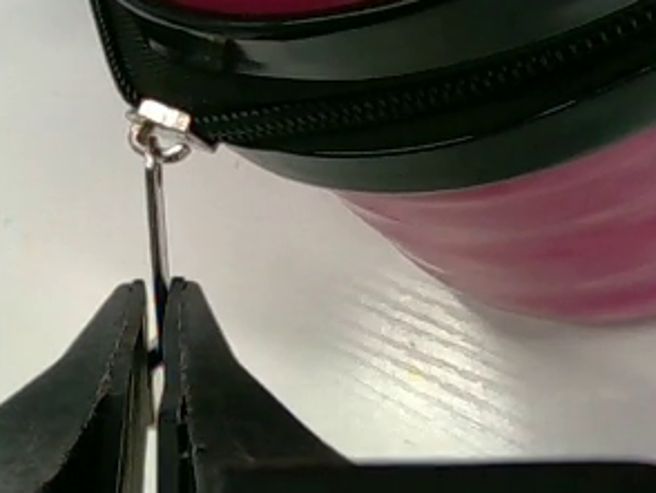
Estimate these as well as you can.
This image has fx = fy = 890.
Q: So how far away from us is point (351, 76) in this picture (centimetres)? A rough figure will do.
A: 11 centimeters.
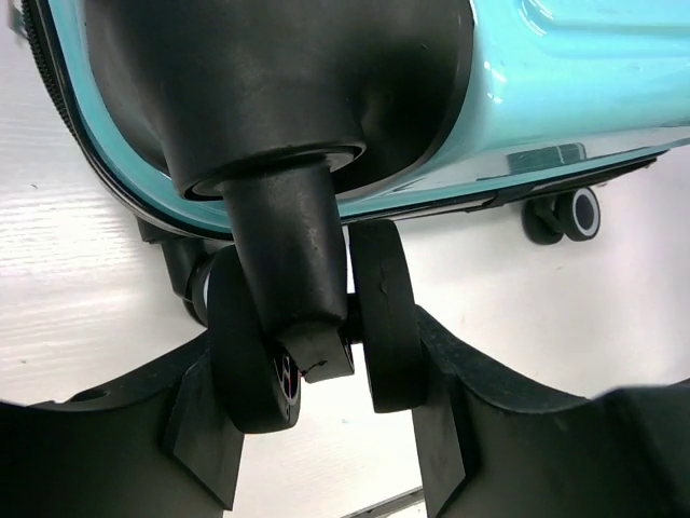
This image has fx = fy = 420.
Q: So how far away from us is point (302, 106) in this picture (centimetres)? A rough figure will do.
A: 7 centimeters.
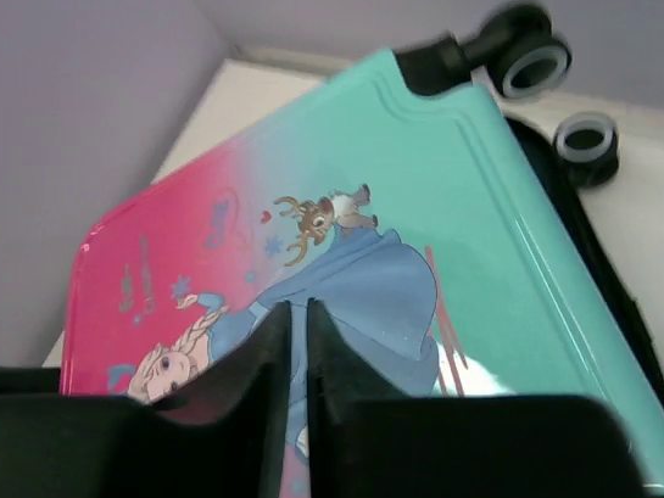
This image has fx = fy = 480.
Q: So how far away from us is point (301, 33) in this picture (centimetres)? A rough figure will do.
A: 69 centimeters.
